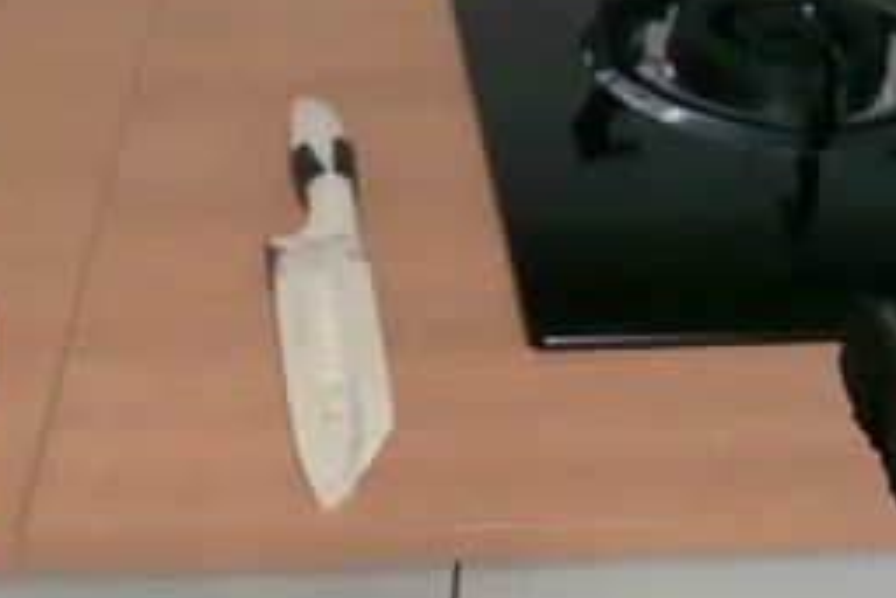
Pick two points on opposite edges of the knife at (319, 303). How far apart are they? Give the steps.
Actual span ≈ 4.2 cm
Endpoints: (276, 310), (376, 295)
Span in pixels = sqrt((376 - 276)^2 + (310 - 295)^2) = 101 px
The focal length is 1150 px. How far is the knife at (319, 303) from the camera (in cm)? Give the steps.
Depth = focal length * actual span / span in pixels = 1150 * 4.2 / 101 = 47.8 cm
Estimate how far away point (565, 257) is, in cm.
51.3
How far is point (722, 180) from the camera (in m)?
0.558
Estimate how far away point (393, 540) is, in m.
0.404
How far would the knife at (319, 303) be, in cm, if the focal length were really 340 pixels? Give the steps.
Depth = focal length * actual span / span in pixels = 340 * 4.2 / 101 = 14.1 cm
